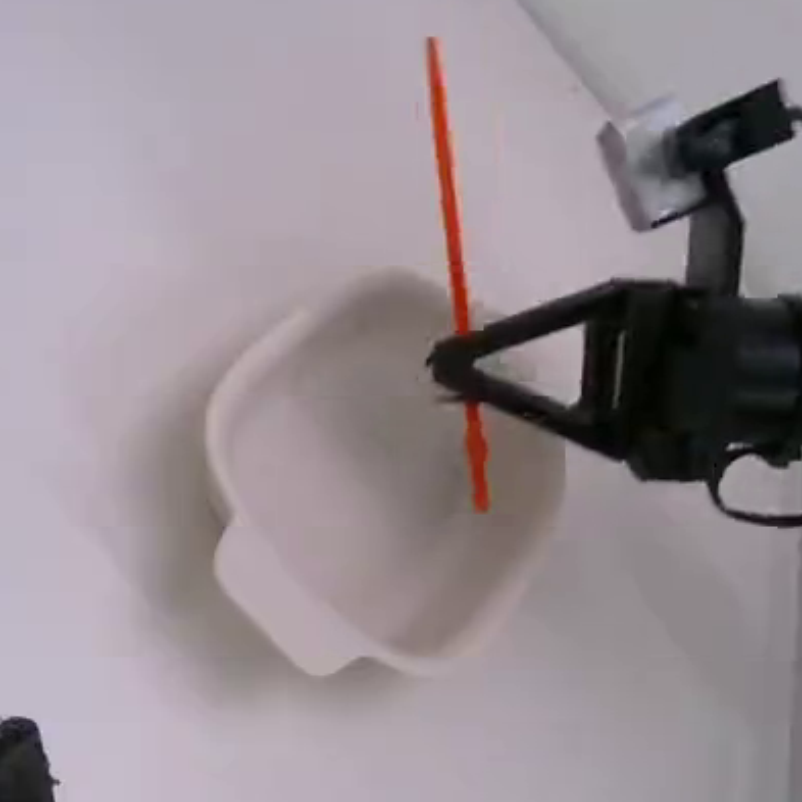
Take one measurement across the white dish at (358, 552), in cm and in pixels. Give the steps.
Actual span ≈ 14.6 cm
Edges: (258, 341), (486, 637)
Span in pixels = √((486 − 258)² + (637 − 341)²) = 374 px
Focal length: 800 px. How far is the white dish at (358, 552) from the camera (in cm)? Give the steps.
Depth = focal length × actual span / span in pixels = 800 × 14.6 / 374 = 31.2 cm
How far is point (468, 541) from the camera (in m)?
0.387
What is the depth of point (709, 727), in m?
0.459
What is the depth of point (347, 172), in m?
0.472
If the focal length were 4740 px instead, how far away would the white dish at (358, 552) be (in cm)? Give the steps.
Depth = focal length × actual span / span in pixels = 4740 × 14.6 / 374 = 185.0 cm
